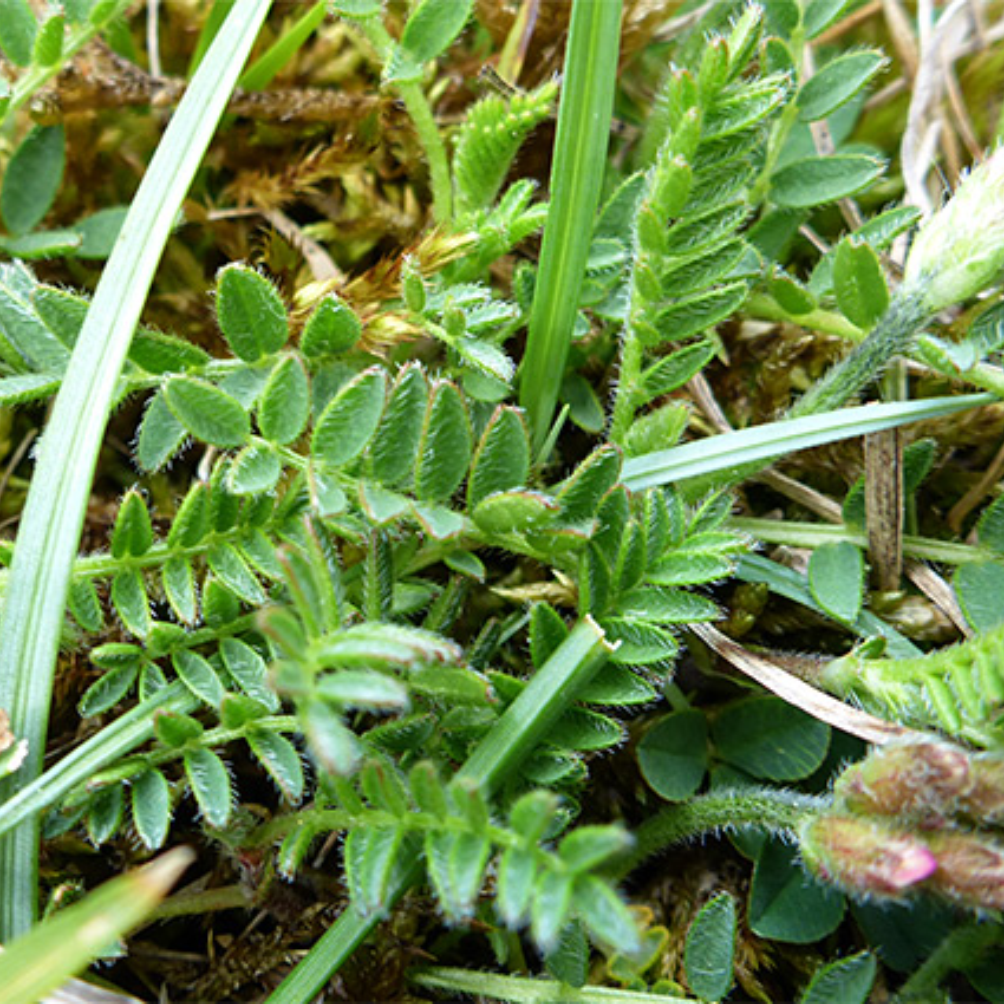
The segment joining the hairy flower bud at (995, 223) and the spot at (15, 596) has a length of 64 mm.
The green leaflet at (442, 445) lies at roughly 96 mm from the camera.
The camera sees the green foliage at (695, 220) at a depth of 103 mm.
Measured from the camera, the pink flower bud at (865, 856) is 88 mm away.
Measured in 3D, the distance from the green foliage at (695, 220) to the green leaflet at (442, 445) is 22 mm.
